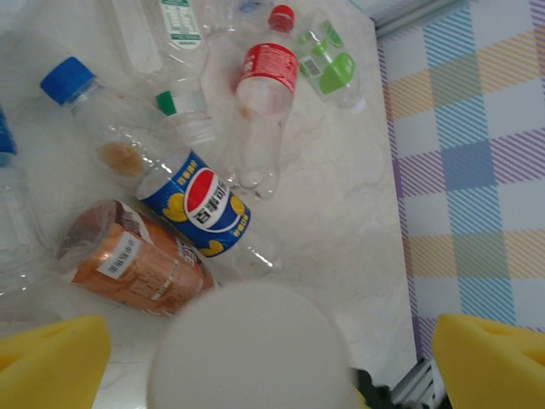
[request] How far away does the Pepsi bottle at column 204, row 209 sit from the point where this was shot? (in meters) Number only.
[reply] 0.256
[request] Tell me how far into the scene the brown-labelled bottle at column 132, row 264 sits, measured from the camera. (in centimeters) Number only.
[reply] 20.4
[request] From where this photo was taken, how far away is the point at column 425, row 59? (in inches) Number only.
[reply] 27.5
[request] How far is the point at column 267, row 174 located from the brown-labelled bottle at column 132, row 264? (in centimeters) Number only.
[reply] 15.1
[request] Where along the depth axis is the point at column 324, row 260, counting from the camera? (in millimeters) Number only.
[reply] 463
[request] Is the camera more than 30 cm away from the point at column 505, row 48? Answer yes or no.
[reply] Yes.
